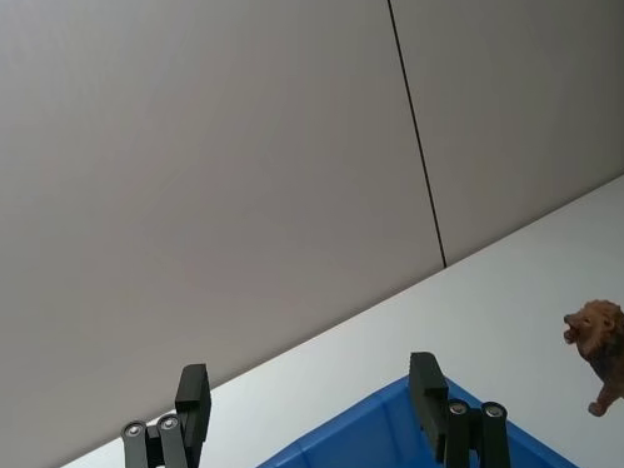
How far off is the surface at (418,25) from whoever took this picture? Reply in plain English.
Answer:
Approximately 60.3 cm.
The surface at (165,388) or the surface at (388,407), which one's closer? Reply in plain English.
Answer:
The surface at (388,407) sits closer.
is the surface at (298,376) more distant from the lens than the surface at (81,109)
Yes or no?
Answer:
Yes
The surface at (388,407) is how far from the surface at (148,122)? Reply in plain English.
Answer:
Roughly 35.0 cm in a straight line.
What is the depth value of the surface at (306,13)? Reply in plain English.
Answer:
Roughly 54.1 cm.
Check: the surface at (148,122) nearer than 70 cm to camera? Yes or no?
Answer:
Yes
